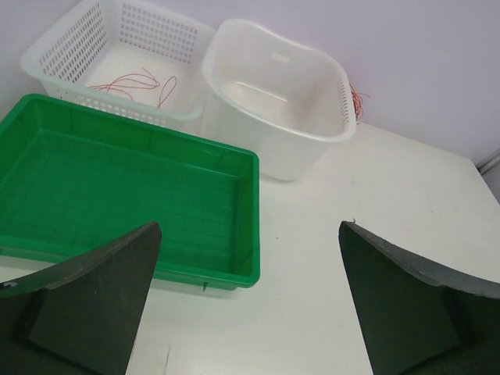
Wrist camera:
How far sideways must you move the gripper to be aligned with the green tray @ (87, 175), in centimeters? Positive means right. -25.2
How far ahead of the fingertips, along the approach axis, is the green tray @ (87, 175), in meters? 0.236
